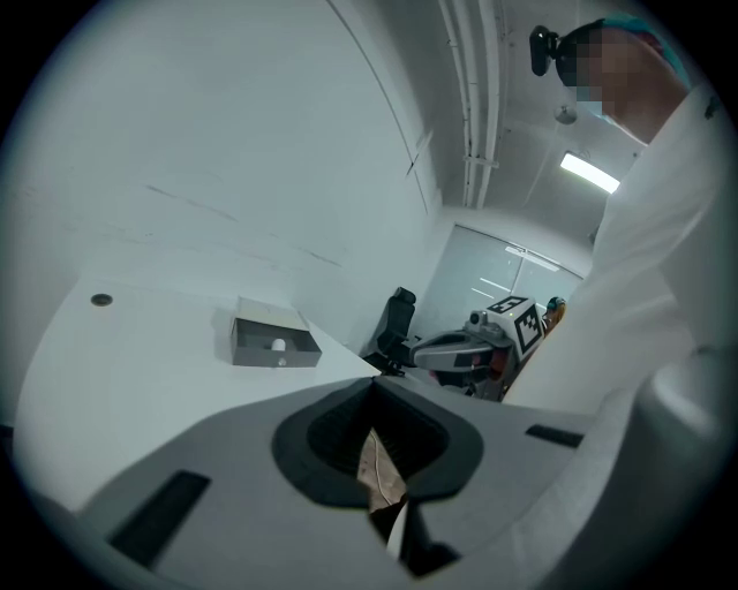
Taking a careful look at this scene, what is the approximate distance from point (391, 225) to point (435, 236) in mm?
1364

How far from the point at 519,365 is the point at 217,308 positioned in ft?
2.52

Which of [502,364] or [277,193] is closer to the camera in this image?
[502,364]

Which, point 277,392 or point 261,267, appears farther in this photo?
point 261,267

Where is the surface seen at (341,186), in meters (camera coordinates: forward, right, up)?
(0.823, -0.149, 0.571)

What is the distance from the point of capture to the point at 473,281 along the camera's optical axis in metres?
2.29

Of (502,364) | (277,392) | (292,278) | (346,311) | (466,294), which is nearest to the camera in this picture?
(502,364)

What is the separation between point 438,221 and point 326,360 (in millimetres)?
2649

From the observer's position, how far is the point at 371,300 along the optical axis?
5.706 ft

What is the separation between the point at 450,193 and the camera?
7.822ft

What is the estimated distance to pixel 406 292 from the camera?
7.636ft

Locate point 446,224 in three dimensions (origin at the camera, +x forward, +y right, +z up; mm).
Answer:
(2434, 1173, 1079)

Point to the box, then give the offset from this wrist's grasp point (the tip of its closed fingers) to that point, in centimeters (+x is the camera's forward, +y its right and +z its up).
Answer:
(273,340), offset (36.0, -29.5, -8.5)

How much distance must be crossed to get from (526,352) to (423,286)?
242.7 centimetres

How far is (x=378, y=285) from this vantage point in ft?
5.66

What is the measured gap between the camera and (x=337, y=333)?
4.681 feet

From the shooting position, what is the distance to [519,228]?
2000 mm

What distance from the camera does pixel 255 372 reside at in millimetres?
326
